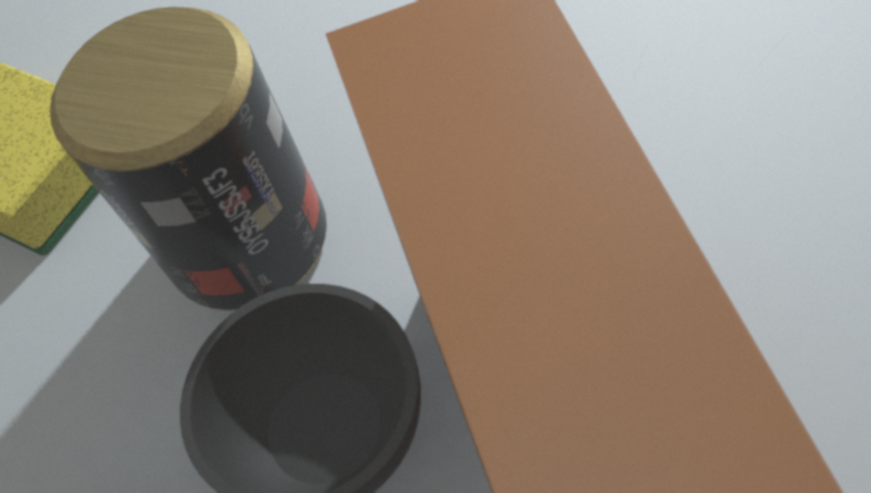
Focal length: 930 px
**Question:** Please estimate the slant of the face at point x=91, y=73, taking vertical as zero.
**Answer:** 90 degrees

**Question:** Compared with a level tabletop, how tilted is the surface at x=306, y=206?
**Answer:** 90 degrees

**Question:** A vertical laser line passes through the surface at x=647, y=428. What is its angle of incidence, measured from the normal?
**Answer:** 0 degrees

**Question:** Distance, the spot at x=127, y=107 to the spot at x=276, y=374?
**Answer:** 11.9 centimeters

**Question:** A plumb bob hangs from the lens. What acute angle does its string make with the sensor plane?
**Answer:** 57 degrees

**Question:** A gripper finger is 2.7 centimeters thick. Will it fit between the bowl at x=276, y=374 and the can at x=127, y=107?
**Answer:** no

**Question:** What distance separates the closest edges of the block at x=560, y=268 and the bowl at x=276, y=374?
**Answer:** 0.9 centimeters

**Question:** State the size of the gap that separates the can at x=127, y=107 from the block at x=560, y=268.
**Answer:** 4.8 centimeters

